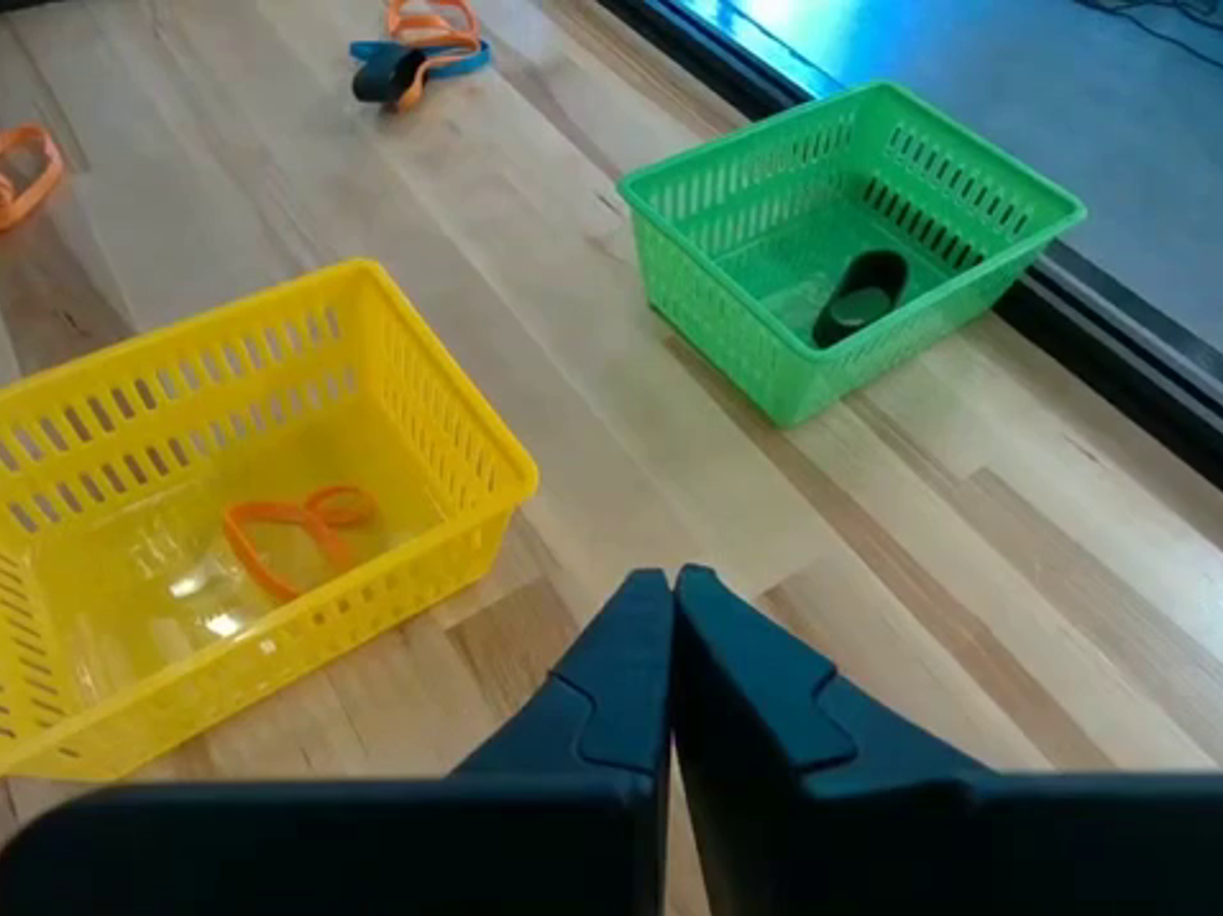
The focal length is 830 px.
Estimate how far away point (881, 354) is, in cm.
30.8
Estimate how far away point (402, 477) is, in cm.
29.2
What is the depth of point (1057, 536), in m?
0.299
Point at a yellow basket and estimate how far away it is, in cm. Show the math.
Pixel: (98, 638)
Edge pixels: (131, 340), (263, 695)
Size in pixels = √((263 - 131)² + (695 - 340)²) = 379 px
Physical size ≈ 11.4 cm
Depth = focal length × physical size / size in pixels = 830 × 11.4 / 379 = 25.0 cm
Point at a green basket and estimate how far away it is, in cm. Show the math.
Pixel: (853, 177)
Edge pixels: (674, 322), (981, 141)
Size in pixels = √((981 - 674)² + (322 - 141)²) = 356 px
Physical size ≈ 15.1 cm
Depth = focal length × physical size / size in pixels = 830 × 15.1 / 356 = 35.2 cm
